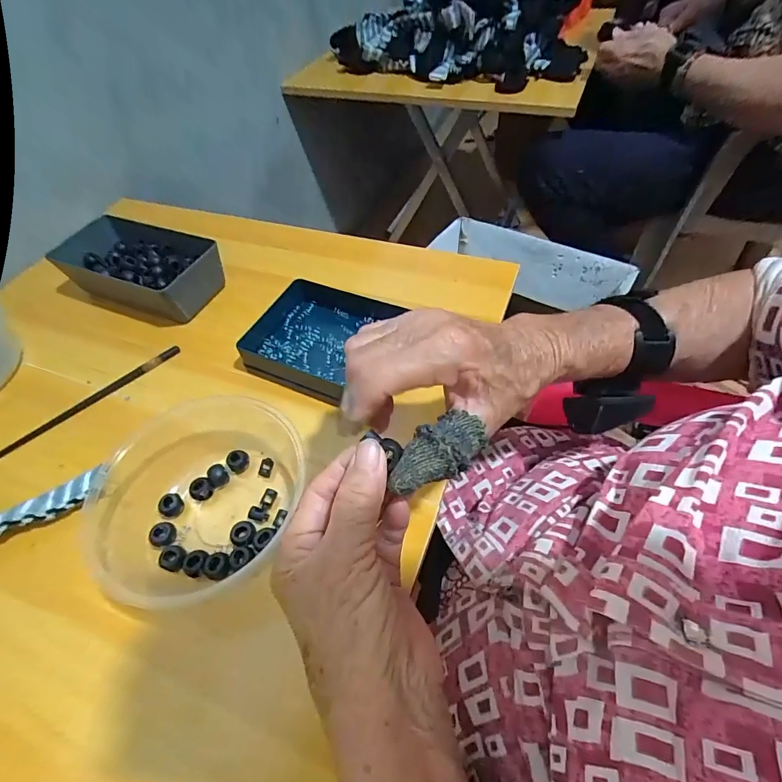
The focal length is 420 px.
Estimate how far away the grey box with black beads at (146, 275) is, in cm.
47.6
